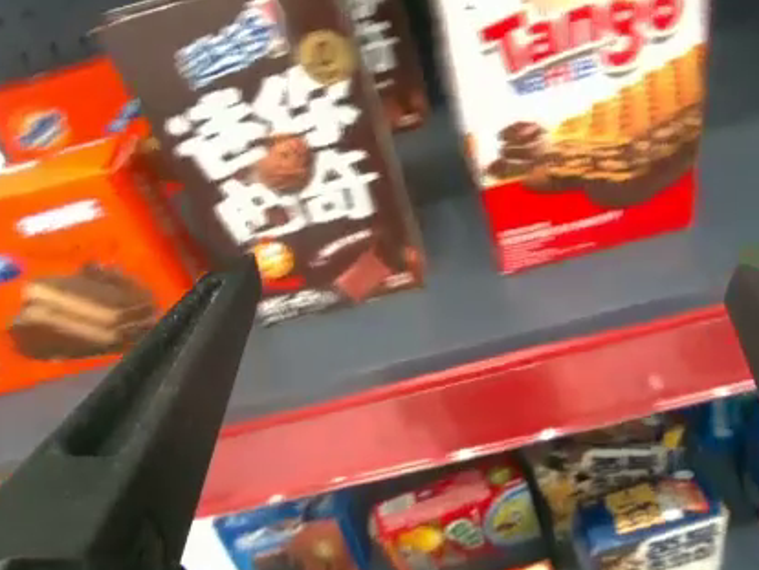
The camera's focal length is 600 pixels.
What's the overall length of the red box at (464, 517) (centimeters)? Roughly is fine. About 15 cm
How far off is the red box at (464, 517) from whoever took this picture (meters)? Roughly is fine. About 0.58 m
